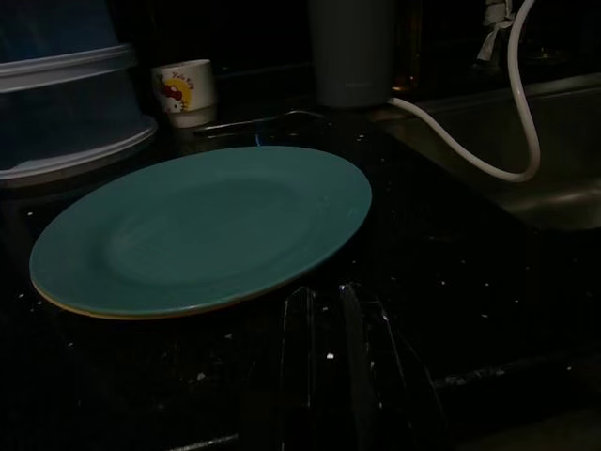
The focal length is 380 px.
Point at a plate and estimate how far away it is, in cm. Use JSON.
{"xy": [194, 234], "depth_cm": 26.4}
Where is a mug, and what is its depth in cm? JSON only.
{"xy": [184, 85], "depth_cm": 51.0}
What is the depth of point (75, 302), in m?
0.181
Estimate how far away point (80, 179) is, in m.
0.405
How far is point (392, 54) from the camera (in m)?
0.512
